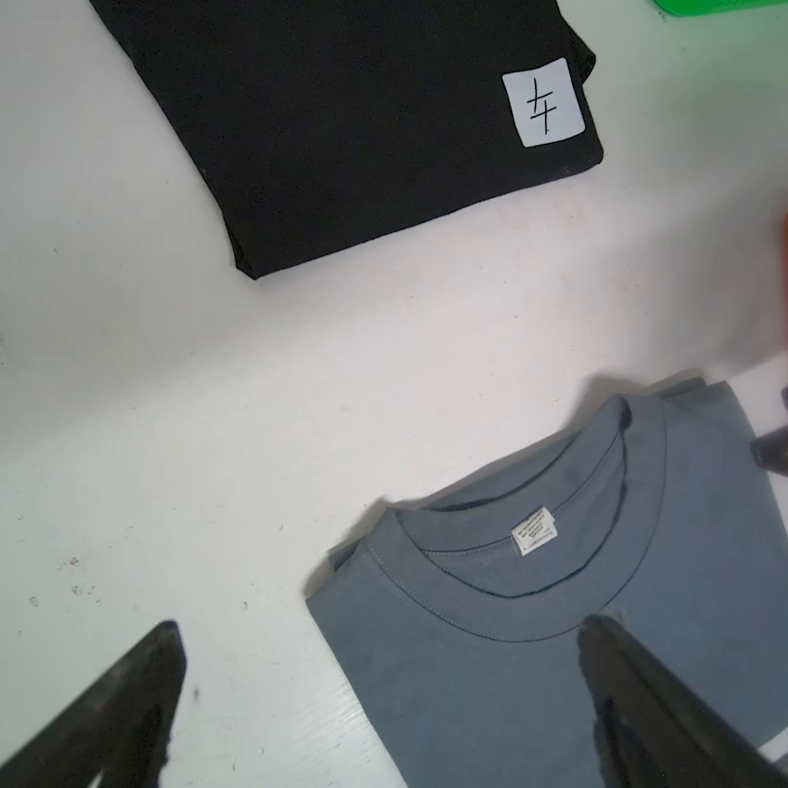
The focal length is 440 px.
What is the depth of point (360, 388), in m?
0.282
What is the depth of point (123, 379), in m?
0.263
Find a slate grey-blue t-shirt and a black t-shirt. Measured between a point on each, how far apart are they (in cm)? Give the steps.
Slate grey-blue t-shirt: pixel (450, 619), depth ≈ 26.3 cm
Black t-shirt: pixel (341, 110), depth ≈ 28.3 cm
Offset in the image plane ≈ 30.3 cm
Depth offset = 28.3 - 26.3 = 2.0 cm
Straight-line distance = √(offset in the image plane² + depth offset²) = √(30.3² + 2.0²) = 30.4 cm
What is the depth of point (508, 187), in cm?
29.8
